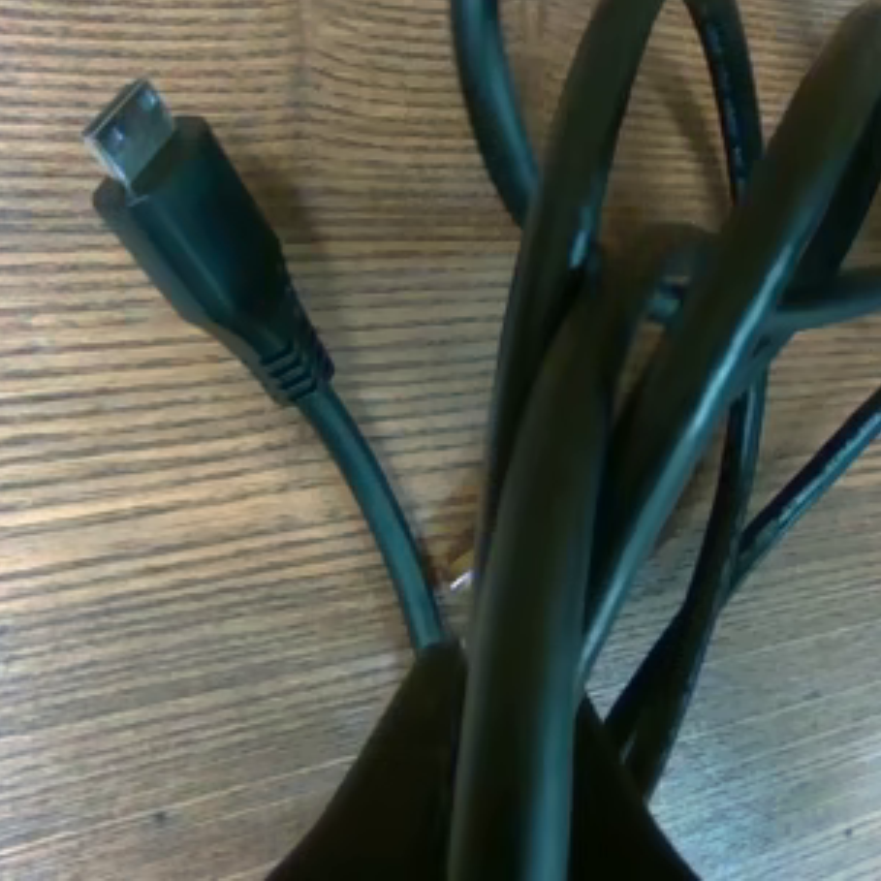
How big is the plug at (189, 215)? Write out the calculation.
Actual size: about 4.6 cm
Opposite edges: (107, 109), (321, 385)
Apparent size = sqrt((321 - 107)^2 + (385 - 109)^2) = 349 px
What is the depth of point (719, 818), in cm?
19.2
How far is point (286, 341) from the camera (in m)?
0.128
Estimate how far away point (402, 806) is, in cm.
6.2
